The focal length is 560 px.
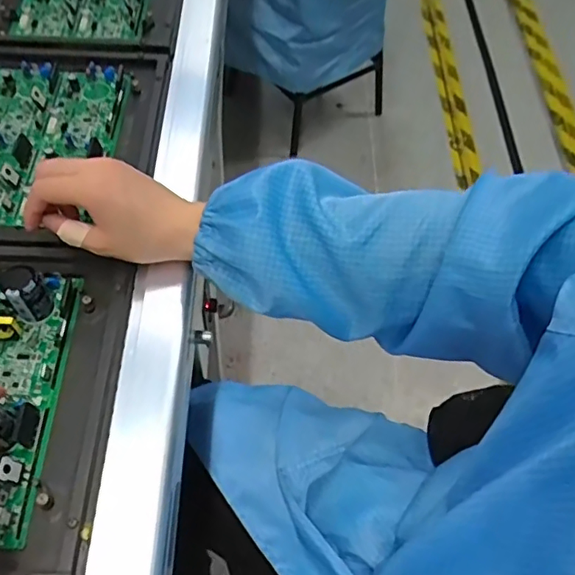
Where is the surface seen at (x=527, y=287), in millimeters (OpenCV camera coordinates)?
(163, 1, 388)

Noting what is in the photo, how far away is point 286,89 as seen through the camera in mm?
1519

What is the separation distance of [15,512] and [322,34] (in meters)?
1.33

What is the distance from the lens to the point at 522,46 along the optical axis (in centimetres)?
208.6

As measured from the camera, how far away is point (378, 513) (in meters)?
0.47

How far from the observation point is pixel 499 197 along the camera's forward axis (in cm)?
41.3

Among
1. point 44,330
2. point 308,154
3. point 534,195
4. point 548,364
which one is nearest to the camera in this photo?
point 548,364

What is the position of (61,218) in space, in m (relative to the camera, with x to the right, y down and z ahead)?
(-0.185, -0.055, 0.452)

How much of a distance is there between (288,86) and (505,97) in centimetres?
80.8

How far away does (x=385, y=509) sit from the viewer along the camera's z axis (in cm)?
47.3

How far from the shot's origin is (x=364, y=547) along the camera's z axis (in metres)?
0.46

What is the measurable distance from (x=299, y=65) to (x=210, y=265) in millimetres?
1116

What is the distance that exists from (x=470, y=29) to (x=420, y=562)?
206.3cm

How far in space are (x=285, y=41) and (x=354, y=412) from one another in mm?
1065

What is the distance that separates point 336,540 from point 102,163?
373 millimetres

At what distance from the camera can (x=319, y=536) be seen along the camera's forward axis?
489mm

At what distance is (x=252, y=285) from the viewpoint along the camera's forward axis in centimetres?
44.5

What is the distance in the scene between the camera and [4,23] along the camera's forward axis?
0.66 metres

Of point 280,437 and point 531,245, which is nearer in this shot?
point 531,245

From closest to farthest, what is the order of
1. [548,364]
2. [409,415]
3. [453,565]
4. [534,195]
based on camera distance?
[548,364]
[453,565]
[534,195]
[409,415]

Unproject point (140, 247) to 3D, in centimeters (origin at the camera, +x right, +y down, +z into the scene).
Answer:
(-11.9, -3.2, 44.7)

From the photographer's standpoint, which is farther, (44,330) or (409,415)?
(409,415)

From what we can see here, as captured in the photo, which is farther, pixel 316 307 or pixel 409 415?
pixel 409 415
